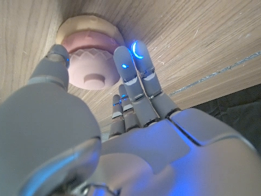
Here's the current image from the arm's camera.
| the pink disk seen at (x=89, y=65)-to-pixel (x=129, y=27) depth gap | 3 cm |
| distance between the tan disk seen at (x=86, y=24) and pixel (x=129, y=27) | 6 cm |
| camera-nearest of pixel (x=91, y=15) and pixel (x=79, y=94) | pixel (x=91, y=15) |
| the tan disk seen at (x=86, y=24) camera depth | 14 cm |
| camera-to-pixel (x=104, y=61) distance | 13 cm |
